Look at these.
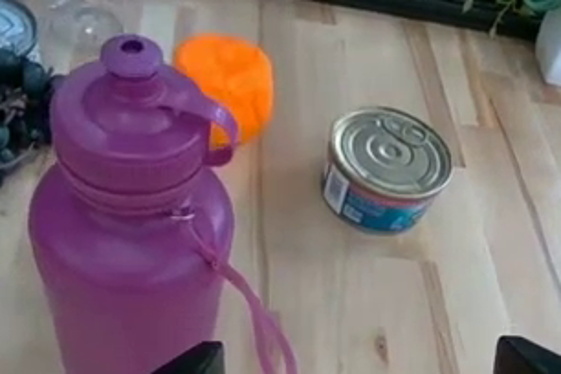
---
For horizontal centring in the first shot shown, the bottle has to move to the right.
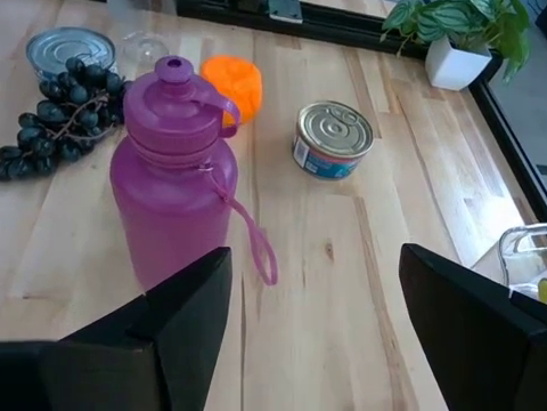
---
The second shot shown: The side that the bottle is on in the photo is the left.
